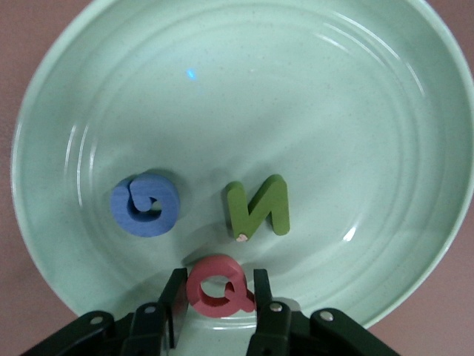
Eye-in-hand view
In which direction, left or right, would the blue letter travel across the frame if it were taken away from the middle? left
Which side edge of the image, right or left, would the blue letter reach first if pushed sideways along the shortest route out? left
